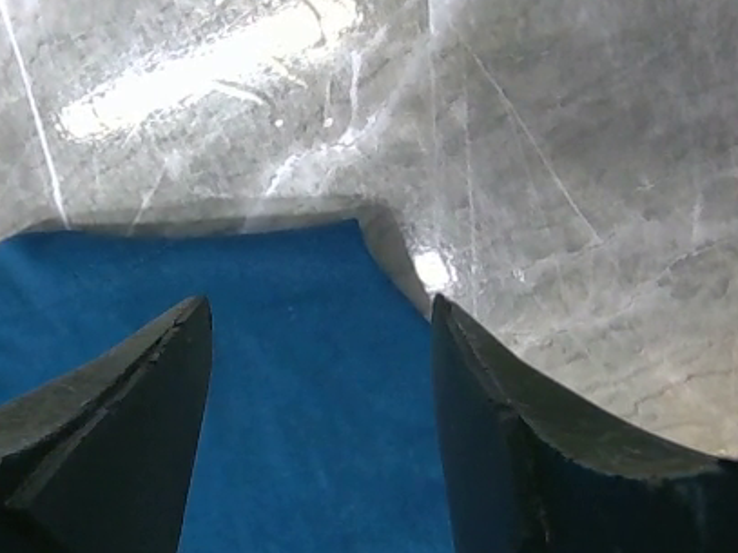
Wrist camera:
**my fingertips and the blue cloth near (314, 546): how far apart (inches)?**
5.0 in

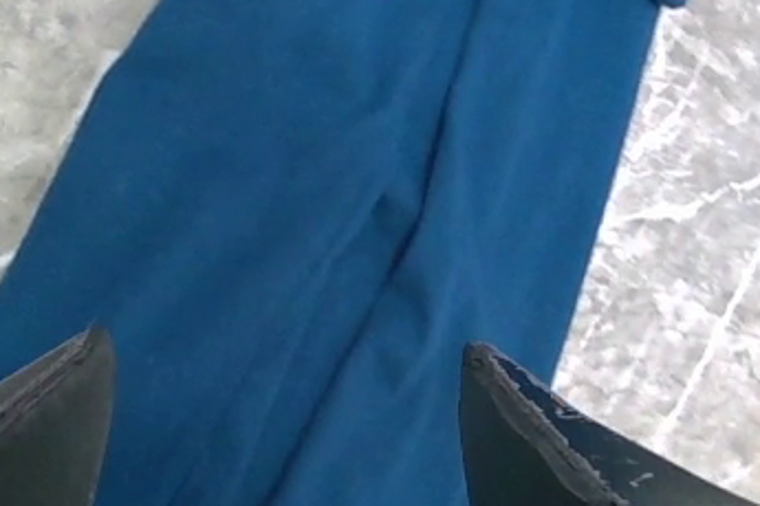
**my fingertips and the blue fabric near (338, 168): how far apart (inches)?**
6.1 in

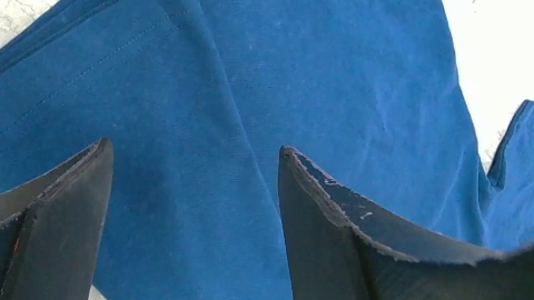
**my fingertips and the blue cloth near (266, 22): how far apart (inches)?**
5.0 in

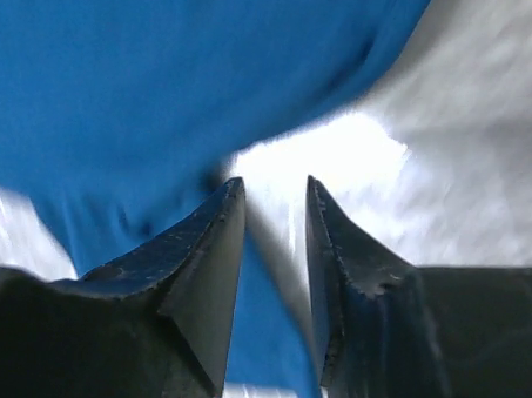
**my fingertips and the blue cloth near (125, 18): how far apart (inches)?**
5.0 in

